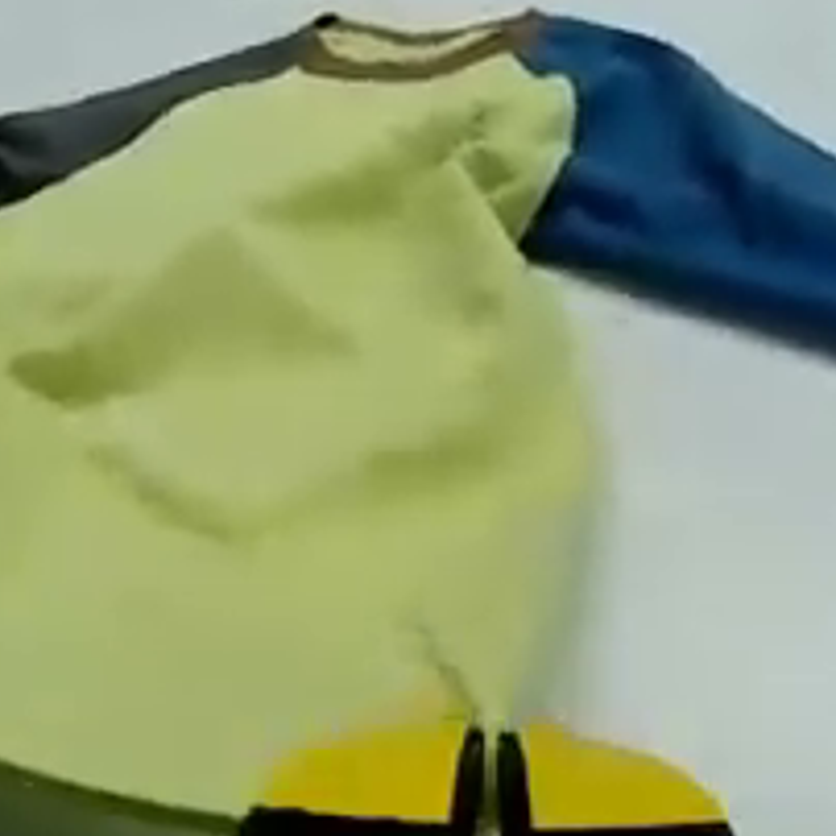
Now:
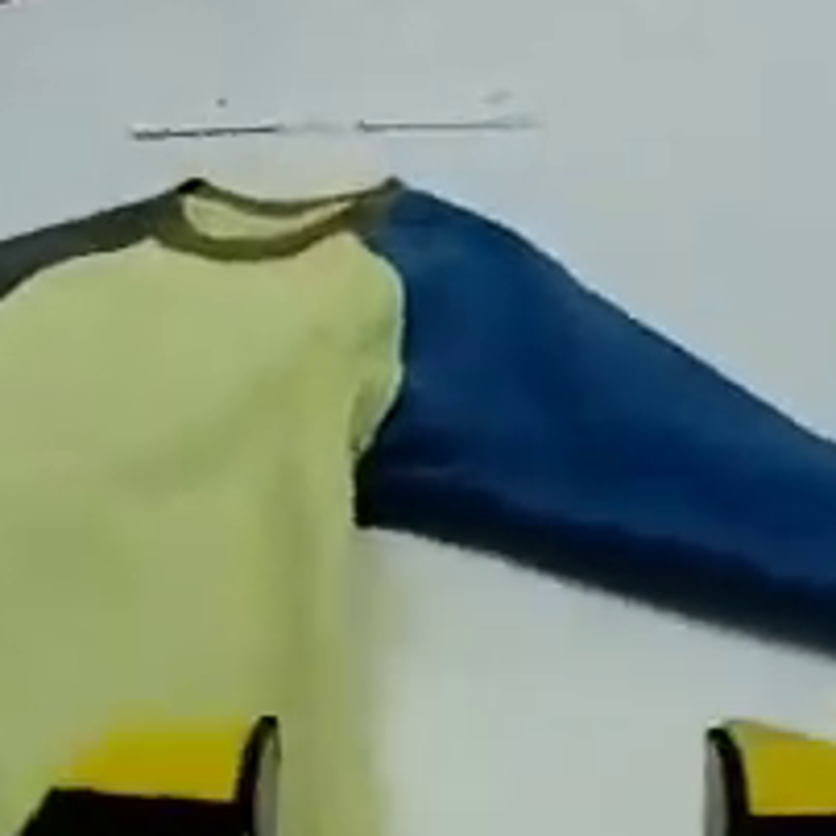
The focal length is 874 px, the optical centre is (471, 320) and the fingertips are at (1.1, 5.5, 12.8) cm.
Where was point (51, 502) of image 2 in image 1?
[234, 302]
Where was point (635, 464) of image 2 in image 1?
[802, 239]
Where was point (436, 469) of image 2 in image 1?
[624, 246]
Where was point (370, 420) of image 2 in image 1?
[535, 210]
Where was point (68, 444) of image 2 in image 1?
[242, 250]
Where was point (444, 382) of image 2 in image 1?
[620, 174]
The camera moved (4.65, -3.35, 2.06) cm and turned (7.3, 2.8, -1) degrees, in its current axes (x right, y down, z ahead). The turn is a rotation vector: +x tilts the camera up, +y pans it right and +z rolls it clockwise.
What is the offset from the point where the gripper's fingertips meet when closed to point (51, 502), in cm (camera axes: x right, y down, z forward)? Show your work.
Match in image 1: (234, 302)
Lens distortion: too large to triangulate
Depth by eye ≈ 28.3 cm
Right of the camera ≈ -15.1 cm
Down from the camera ≈ 6.5 cm
From the fingertips = (right, down, depth) - fingertips = (-15.1, 6.5, 28.3) - (1.1, 5.5, 12.8) = (-16.2, 1.0, 15.5) cm
Would the fingertips close on that exact spot? no
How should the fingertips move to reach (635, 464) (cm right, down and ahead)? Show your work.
Match in image 1: (802, 239)
Lens distortion: too large to triangulate
Depth by eye ≈ 26.4 cm
Right of the camera = (x - centre x) × depth / focal length = (635 - 471) × 26.4 / 874 = 5.0 cm
Down from the camera = (y - centre y) × depth / focal length = (464 - 320) × 26.4 / 874 = 4.3 cm
From the fingertips = (right, down, depth) - fingertips = (5.0, 4.3, 26.4) - (1.1, 5.5, 12.8) = (3.9, -1.2, 13.6) cm
Would the fingertips close on that exact spot? no
